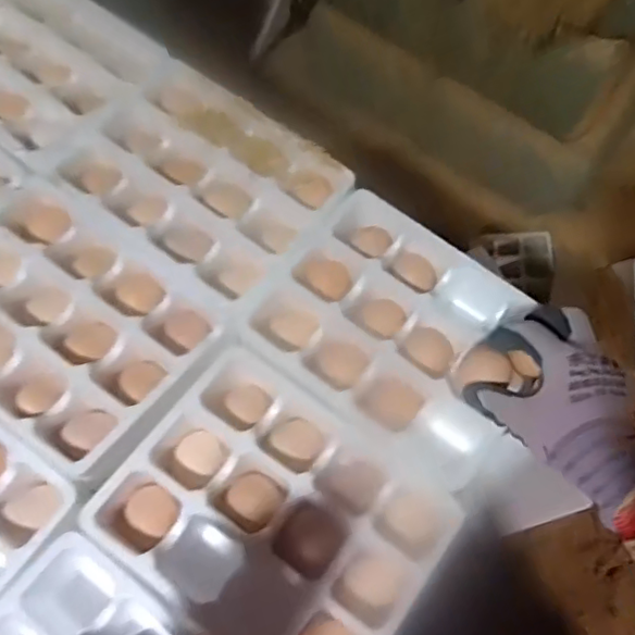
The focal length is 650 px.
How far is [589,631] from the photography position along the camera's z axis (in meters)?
1.160

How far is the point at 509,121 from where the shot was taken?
4.360 feet

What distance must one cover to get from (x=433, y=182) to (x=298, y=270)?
0.968m

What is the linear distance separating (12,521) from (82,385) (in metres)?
0.116

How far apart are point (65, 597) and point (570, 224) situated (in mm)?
1192

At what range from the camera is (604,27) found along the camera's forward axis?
3.126 ft

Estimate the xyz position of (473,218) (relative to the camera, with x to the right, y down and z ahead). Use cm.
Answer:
(36.6, -22.7, 147.5)

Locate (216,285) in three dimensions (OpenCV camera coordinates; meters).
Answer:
(-0.089, -0.028, 0.611)

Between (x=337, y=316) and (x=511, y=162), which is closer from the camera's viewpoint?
(x=337, y=316)

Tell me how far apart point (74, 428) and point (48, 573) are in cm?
11.4

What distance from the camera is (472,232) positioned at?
148.6 cm

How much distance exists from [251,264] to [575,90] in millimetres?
827

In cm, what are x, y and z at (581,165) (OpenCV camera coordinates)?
(54.4, -30.9, 129.2)

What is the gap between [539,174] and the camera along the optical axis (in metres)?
1.351

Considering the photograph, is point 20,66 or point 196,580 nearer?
point 196,580

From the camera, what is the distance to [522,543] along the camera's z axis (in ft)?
4.014

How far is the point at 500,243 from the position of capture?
1.390m

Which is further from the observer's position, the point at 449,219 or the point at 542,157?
the point at 449,219

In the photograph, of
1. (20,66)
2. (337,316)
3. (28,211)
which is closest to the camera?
(337,316)

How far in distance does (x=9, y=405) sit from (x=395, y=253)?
13.97 inches

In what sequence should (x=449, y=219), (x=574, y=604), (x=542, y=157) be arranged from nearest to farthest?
(x=574, y=604) < (x=542, y=157) < (x=449, y=219)

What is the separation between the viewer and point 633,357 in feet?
4.239

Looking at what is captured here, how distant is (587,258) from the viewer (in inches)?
52.80
